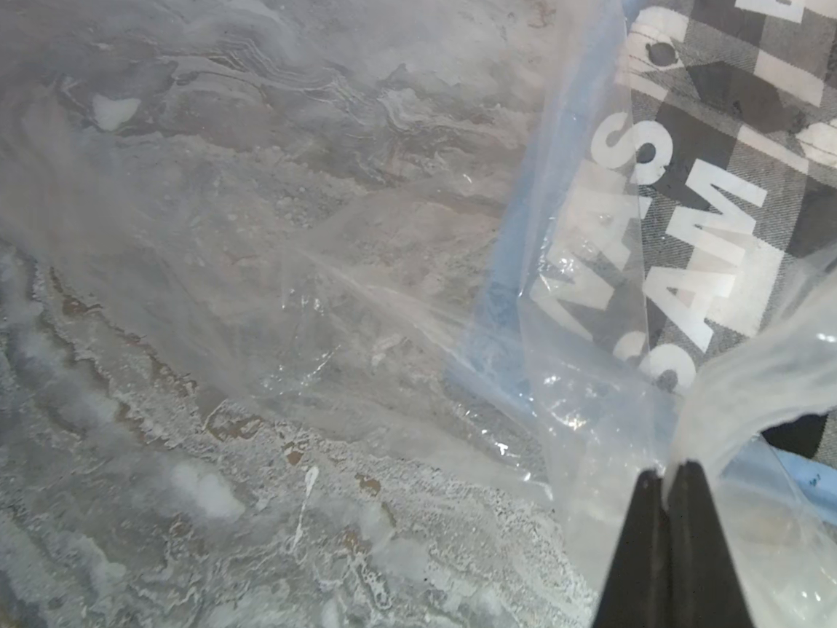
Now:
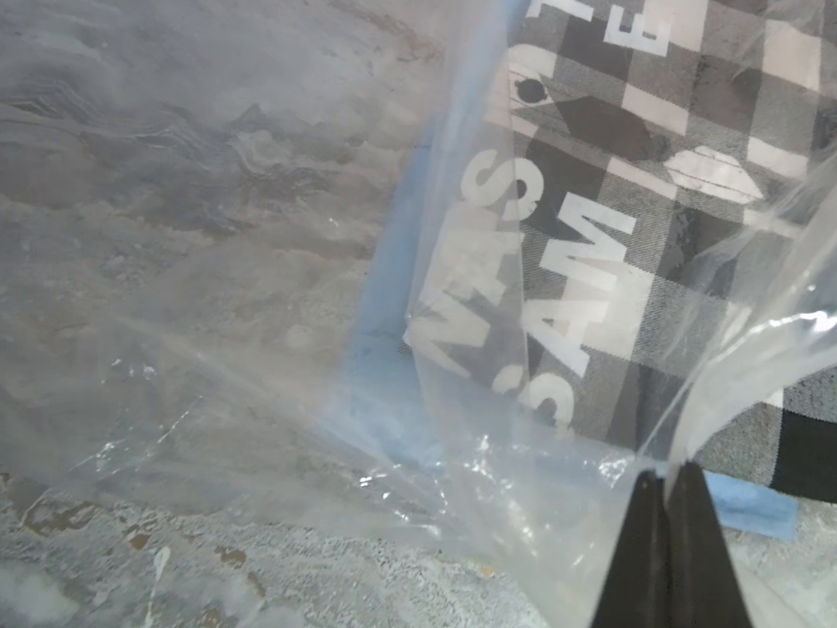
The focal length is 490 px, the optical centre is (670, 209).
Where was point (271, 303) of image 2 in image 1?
[410, 251]
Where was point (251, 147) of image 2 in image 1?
[398, 104]
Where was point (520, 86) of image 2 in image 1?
[651, 49]
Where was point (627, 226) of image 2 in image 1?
[757, 198]
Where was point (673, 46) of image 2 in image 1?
[809, 13]
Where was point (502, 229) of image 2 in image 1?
[630, 193]
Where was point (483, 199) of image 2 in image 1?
[612, 161]
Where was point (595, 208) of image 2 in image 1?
[725, 177]
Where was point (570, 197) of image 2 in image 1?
[700, 164]
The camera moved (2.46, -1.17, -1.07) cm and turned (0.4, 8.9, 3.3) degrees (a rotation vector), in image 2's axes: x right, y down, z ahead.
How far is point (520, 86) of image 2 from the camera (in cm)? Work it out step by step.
Same point in image 1: (651, 49)
Lens distortion: small, but non-square pixels can throw off triangulation
Depth ≈ 25.6 cm
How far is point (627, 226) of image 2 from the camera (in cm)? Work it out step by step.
Same point in image 1: (757, 198)
Lens distortion: small
Without the rotation = (757, 198) rotated by (-0.4, -8.9, -3.3) degrees = (679, 199)
Shift in x = 679 - 627 = 52 px
Pixels from centre = 679 - 670 = 9 px
Depth = (focal length * move right - pixels from centre * move ahead) / shift = (490 * 2.46 - 9 * (-1.07)) / 52 = (1205.4 - (-9.63)) / 52 = 1215.03 / 52 = 23.4 cm
